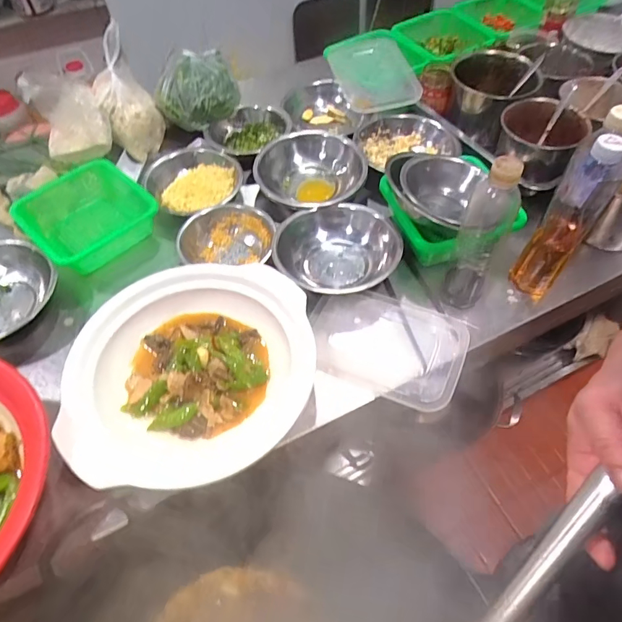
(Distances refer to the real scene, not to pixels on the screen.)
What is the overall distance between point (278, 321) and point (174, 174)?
1.157 feet

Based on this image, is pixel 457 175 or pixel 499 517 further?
pixel 499 517

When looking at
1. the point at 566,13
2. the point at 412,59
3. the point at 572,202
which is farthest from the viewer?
the point at 566,13

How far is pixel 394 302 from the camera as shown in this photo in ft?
2.14

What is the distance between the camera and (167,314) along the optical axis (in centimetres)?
62.4

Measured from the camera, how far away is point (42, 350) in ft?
2.07

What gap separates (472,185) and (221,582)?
65.0cm

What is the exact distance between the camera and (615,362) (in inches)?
13.69

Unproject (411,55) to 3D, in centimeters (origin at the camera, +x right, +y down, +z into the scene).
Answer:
(19.8, -50.4, 89.9)

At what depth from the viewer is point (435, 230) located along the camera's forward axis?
2.193 feet

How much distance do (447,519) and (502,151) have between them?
3.248 ft

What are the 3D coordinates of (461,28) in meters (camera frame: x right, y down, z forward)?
(0.325, -0.611, 0.984)

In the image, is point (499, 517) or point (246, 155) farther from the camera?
point (499, 517)

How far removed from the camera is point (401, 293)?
662 millimetres

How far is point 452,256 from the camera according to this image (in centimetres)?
67.0

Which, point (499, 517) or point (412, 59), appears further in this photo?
point (499, 517)

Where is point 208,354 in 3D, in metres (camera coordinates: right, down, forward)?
(-0.132, 0.056, 0.584)

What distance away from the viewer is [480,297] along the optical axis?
65.6cm

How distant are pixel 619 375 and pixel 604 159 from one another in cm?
30.3

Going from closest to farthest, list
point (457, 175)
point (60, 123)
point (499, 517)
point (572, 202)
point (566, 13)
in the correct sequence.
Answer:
point (572, 202), point (457, 175), point (60, 123), point (566, 13), point (499, 517)

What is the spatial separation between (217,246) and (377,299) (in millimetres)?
271

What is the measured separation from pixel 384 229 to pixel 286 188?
22.4cm

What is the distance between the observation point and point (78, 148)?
0.81 m
